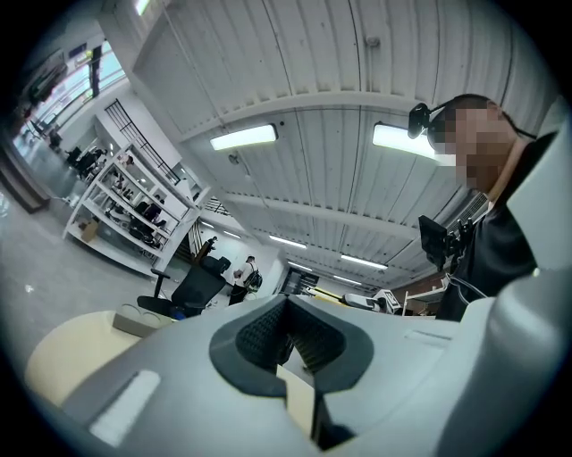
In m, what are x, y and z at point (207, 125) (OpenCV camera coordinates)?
(-1.261, -1.653, 1.681)

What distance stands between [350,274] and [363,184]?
4.903 meters

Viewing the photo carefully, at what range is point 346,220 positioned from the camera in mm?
2447

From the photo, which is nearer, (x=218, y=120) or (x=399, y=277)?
(x=218, y=120)

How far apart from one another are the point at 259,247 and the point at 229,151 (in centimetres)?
450.2

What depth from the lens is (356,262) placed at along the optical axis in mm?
4329

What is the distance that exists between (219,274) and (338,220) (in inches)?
87.74

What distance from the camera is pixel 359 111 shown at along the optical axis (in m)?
1.046

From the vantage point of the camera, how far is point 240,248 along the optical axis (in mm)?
6191

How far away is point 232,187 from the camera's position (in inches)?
135.11

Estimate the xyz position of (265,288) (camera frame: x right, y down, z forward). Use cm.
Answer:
(-88.2, 264.6, 551.7)

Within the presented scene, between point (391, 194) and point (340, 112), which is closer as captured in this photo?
point (340, 112)

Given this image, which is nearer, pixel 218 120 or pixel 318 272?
pixel 218 120

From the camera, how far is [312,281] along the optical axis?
6.314 m

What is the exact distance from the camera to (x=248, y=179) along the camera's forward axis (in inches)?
93.88

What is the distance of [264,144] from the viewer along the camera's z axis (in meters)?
1.919

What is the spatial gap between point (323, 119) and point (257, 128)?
0.772 metres

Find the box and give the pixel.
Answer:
(142, 319)
